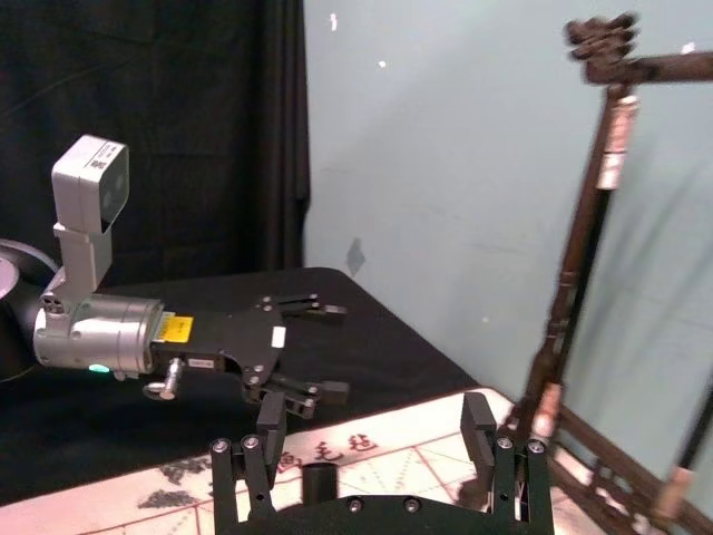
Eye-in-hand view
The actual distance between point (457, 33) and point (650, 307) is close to 37.1 cm.
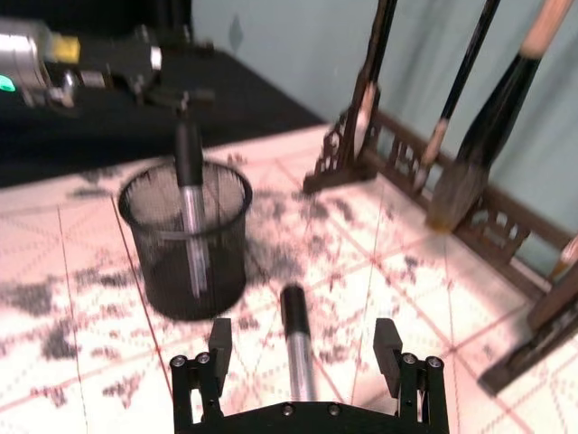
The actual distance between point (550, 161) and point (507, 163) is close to 3.8 cm.
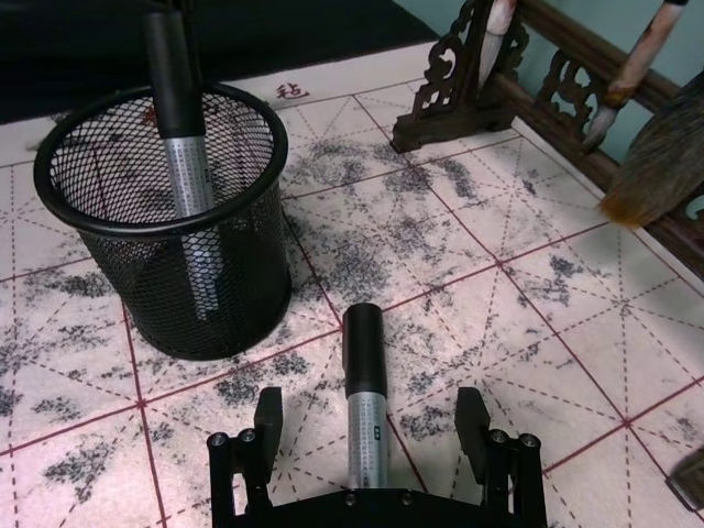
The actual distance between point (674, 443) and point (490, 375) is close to 8.5 cm.
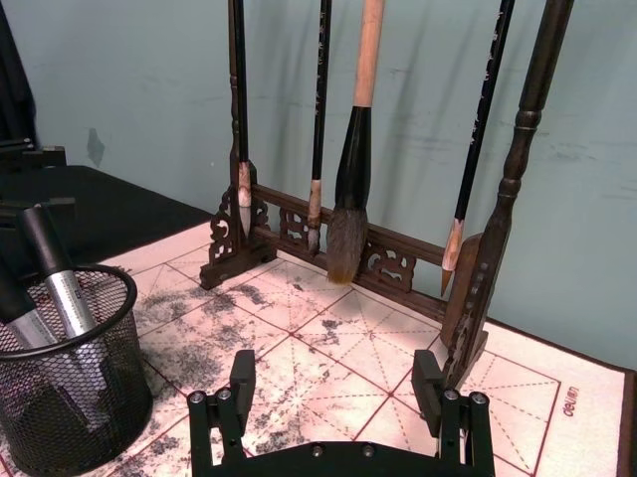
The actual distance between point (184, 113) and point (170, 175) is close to 11.3 cm.
